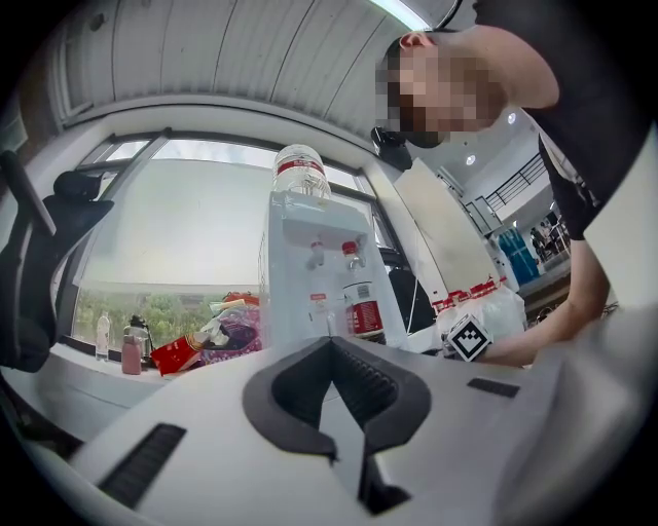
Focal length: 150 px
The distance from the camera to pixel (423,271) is 125.2 centimeters.
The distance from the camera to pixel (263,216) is 106.0 centimeters.
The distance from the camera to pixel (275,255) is 26.9 centimeters.
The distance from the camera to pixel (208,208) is 88.3 centimeters.
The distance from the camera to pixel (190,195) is 85.2 centimeters.
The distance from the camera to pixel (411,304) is 92.4 centimeters.
